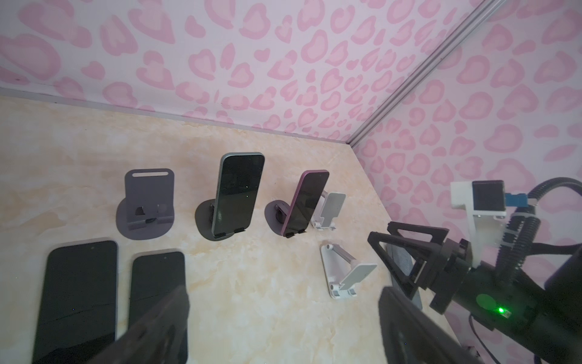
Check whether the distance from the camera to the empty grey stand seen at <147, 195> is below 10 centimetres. No.
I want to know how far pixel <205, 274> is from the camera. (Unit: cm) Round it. 35
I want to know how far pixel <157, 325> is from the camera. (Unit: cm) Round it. 7
